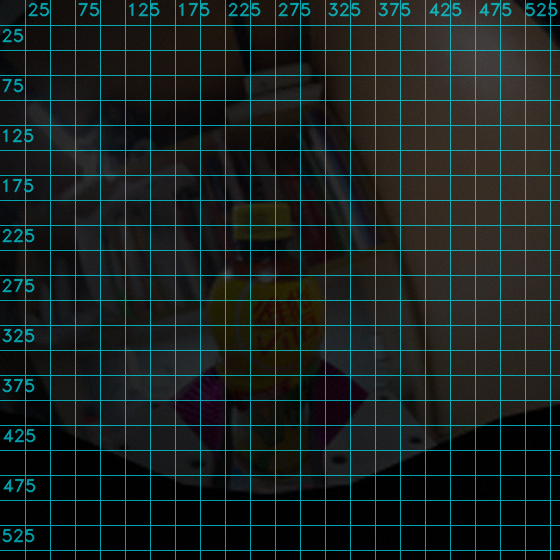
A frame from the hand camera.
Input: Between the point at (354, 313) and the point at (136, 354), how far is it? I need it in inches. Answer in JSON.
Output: {"answer_in": 30.2}
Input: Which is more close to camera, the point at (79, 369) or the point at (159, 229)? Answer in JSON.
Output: {"answer": "point at (159, 229)"}
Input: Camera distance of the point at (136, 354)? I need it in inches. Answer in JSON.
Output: {"answer_in": 32.1}
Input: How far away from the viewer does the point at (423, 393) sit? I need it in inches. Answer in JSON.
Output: {"answer_in": 16.2}
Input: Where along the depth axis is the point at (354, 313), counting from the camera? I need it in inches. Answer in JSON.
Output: {"answer_in": 31.6}
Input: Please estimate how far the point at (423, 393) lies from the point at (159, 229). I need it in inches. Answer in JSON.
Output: {"answer_in": 25.5}
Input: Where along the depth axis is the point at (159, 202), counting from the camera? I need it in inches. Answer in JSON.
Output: {"answer_in": 21.2}
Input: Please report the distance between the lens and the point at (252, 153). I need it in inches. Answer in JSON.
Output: {"answer_in": 20.0}
